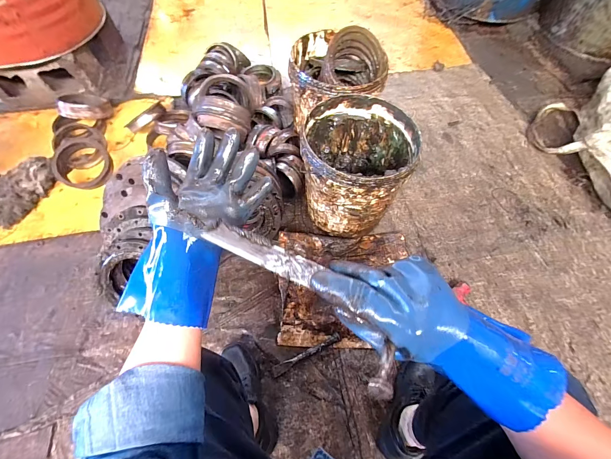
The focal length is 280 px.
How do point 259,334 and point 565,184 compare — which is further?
point 565,184

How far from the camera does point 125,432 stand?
0.798 feet

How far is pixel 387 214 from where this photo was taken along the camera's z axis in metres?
0.94

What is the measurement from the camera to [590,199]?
86.7cm

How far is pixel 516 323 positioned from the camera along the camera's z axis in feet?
2.41

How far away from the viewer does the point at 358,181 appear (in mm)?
632

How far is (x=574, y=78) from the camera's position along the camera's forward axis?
1150mm

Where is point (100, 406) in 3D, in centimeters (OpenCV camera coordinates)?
(-18.8, 16.2, 25.4)

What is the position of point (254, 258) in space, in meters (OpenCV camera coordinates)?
(-0.057, 0.032, 0.307)

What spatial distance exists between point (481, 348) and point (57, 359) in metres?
0.99

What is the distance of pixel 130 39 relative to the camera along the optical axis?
1272 millimetres

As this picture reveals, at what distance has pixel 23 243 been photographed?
88.7cm

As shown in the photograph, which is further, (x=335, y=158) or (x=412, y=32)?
(x=412, y=32)

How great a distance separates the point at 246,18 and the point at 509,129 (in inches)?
52.09

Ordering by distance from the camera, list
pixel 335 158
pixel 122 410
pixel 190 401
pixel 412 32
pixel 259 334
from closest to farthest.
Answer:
pixel 122 410 → pixel 190 401 → pixel 259 334 → pixel 335 158 → pixel 412 32

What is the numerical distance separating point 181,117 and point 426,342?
1.15m

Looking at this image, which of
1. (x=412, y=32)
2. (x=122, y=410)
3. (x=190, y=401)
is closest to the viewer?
(x=122, y=410)

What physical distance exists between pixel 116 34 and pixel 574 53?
197.1 centimetres

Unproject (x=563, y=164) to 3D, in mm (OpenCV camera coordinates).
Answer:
(881, -221, 944)

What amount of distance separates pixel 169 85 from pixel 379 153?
94.3 centimetres

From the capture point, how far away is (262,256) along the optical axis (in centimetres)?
31.2

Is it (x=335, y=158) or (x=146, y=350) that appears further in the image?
(x=335, y=158)

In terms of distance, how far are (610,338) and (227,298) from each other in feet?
3.26
